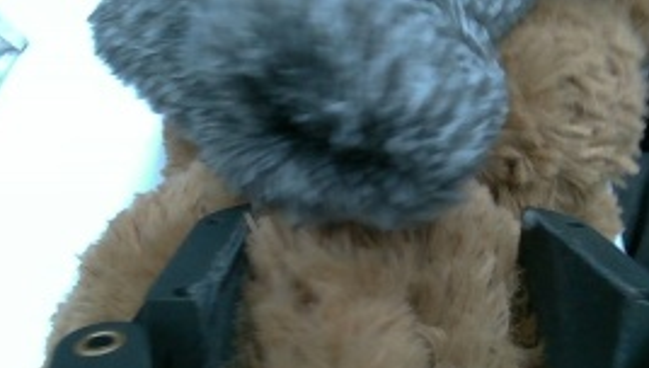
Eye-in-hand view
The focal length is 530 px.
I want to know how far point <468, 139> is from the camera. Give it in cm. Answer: 10.0 centimeters or so.
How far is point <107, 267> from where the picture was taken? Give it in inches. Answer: Roughly 3.8 inches.
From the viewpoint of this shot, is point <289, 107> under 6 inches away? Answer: yes
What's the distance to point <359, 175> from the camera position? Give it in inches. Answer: 4.1 inches, roughly.
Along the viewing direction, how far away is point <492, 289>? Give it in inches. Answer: Depth: 3.5 inches.
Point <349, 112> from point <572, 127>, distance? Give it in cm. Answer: Close to 6.3 centimeters.
